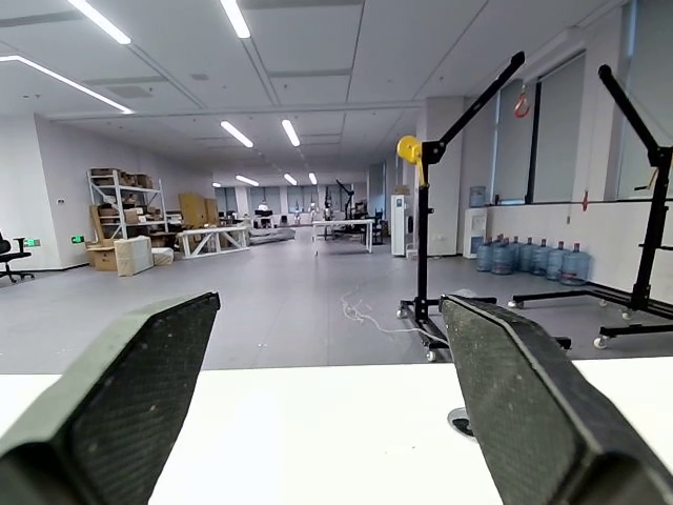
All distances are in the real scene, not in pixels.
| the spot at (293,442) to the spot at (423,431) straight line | 12.9 cm |
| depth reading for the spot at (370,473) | 27.3 cm |
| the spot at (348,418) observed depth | 34.5 cm |
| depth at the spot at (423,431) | 32.0 cm |
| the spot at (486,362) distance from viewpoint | 7.4 cm |
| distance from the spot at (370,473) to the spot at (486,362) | 24.8 cm |
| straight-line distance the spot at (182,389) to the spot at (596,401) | 8.2 cm |
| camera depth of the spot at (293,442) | 31.3 cm |
